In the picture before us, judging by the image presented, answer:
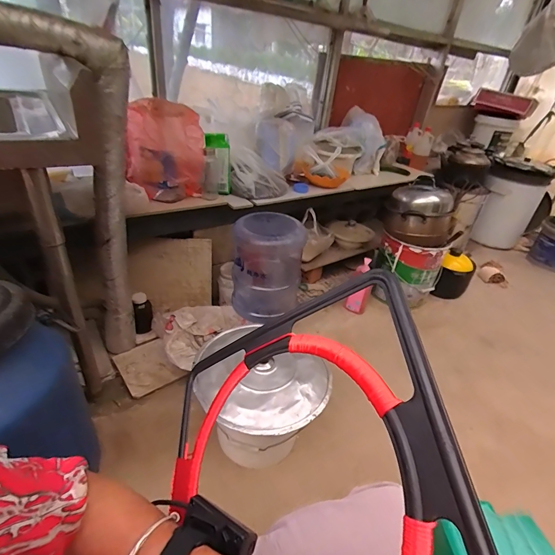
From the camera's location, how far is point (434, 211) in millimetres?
1383

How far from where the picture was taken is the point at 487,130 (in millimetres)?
2228

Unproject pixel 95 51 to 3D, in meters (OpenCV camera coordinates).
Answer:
(-0.395, -0.489, 0.732)

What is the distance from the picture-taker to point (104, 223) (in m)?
0.966

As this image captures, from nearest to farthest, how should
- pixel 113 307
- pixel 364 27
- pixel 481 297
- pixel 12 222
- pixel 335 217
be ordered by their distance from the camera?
1. pixel 12 222
2. pixel 113 307
3. pixel 364 27
4. pixel 481 297
5. pixel 335 217

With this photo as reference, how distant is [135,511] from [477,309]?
1.751m

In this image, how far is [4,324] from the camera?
53.3cm

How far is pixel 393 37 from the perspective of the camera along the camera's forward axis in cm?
156.2

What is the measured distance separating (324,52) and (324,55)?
0.015m

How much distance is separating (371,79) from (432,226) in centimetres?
86.1

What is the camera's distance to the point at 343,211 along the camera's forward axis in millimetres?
2041

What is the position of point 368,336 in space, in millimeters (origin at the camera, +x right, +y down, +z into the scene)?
(411, 263, 1520)

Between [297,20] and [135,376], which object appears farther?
[297,20]

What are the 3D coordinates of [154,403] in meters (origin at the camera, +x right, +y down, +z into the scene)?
(-0.385, 0.395, 1.058)

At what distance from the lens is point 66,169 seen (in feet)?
3.642

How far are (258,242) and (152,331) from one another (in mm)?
599

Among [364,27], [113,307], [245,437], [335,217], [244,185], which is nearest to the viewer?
[245,437]

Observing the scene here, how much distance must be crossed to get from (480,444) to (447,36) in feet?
6.547

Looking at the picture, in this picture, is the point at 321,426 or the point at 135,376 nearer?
the point at 321,426

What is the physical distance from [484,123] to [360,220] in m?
1.108

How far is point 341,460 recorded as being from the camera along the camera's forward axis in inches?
36.85

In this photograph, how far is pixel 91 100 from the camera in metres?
0.708
